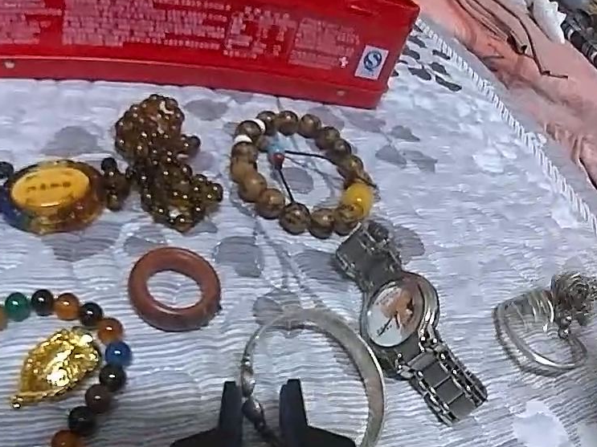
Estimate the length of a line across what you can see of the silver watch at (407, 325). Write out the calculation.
Actual span ≈ 2.7 cm
Opposite edges: (369, 348), (439, 307)
Span in the image = √((439 - 369)² + (348 - 307)²) = 81 px
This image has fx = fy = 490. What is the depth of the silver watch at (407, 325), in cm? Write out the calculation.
Distance from the camera = focal length · actual span / span in the image = 490 · 2.7 / 81 = 16.3 cm
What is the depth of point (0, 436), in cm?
11.2
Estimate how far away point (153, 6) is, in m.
0.207
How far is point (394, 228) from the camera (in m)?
0.209
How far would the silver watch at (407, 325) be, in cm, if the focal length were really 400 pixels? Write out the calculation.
Distance from the camera = focal length · actual span / span in the image = 400 · 2.7 / 81 = 13.3 cm
